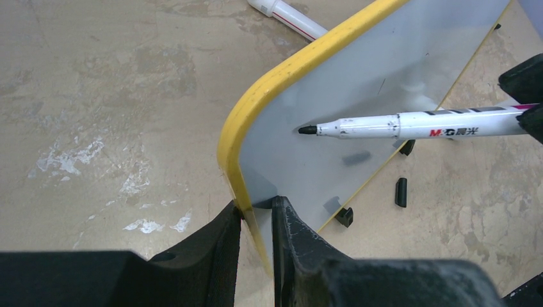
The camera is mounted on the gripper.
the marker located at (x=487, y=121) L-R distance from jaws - 0.076 metres right.
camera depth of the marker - 0.088 metres.
